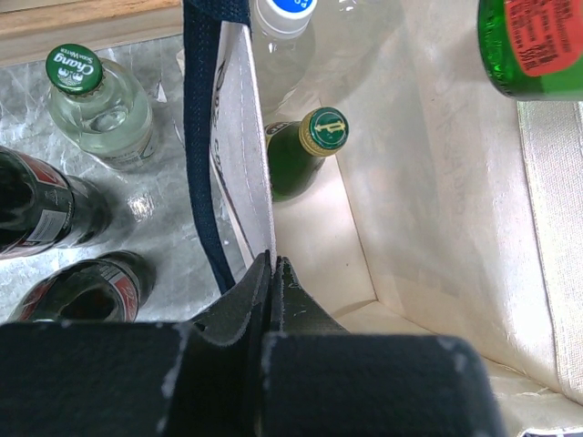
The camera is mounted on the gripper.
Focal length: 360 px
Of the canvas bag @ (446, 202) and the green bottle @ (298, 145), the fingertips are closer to the green bottle.
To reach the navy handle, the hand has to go left.
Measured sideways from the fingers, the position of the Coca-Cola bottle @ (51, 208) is 125 millimetres left.
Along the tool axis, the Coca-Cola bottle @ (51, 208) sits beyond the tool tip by 45 millimetres.
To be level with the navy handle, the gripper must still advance 60 millimetres.
